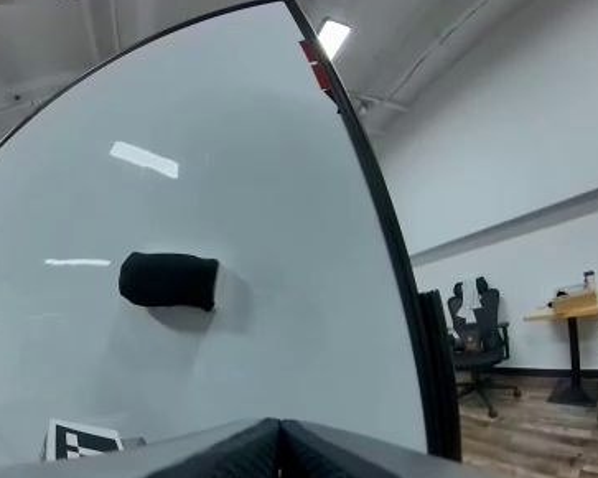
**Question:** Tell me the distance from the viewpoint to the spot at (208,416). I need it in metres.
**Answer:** 0.224 metres.

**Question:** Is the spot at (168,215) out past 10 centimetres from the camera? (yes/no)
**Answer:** Yes.

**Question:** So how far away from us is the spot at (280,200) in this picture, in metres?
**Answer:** 0.291 metres.

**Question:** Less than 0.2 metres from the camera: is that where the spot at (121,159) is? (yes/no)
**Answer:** No.

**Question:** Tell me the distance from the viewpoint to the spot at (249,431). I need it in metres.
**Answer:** 0.081 metres.

